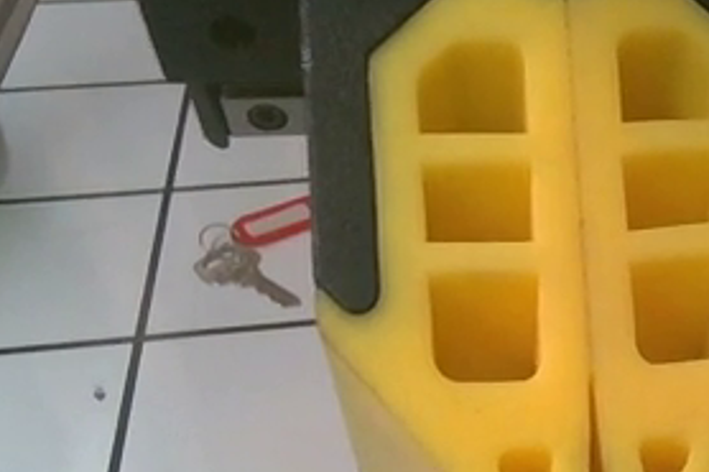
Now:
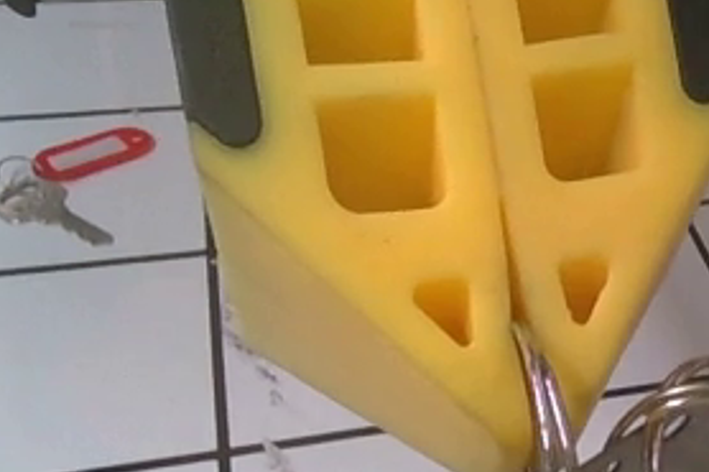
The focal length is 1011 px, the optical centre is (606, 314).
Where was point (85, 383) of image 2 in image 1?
[275, 439]
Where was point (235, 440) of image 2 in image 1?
out of view
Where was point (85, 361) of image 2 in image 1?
[275, 417]
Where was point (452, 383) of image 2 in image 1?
moved
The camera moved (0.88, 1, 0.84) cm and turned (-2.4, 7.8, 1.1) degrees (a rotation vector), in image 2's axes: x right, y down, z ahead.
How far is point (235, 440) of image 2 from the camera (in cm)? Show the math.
Match in image 1: out of view, so can't triangulate
Depth by eye ≈ 34.0 cm
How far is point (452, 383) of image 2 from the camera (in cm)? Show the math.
Match in image 1: it moved, so can't triangulate
Depth by eye ≈ 8.7 cm
